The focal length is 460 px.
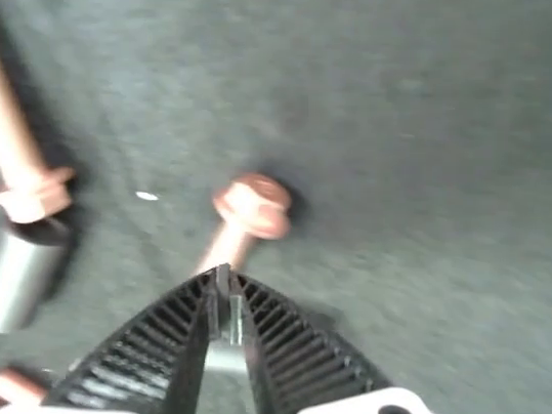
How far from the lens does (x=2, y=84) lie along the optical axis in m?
0.127

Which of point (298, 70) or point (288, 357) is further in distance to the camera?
point (298, 70)

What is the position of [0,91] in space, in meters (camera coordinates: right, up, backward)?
(-0.075, 0.032, -0.127)

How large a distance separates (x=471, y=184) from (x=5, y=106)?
134 mm

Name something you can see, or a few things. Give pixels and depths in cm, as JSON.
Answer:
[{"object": "loose sleeve", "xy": [9, 278], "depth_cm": 15.1}, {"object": "bolt", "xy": [248, 209], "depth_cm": 13.2}, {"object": "black cloth", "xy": [443, 107], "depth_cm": 12.6}]

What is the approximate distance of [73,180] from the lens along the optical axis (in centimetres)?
14.0

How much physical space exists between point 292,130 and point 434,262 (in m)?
0.062

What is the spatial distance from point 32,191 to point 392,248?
0.108 metres

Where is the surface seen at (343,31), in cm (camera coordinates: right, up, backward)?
(1.8, 4.6, -11.9)

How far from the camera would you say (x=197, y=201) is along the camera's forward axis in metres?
0.141

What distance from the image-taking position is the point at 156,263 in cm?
15.1

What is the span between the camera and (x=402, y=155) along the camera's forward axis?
132 mm

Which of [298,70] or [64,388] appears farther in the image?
[298,70]

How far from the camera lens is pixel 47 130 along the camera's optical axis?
133 millimetres

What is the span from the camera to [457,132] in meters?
0.129

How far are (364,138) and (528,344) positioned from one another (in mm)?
94

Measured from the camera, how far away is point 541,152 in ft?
0.428

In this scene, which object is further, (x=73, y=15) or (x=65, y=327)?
(x=65, y=327)
